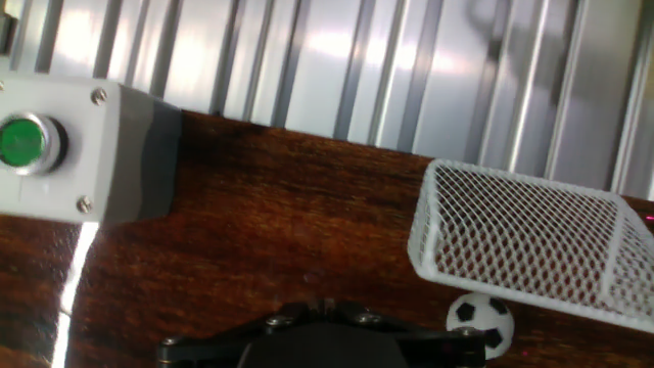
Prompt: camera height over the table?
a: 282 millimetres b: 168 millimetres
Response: a

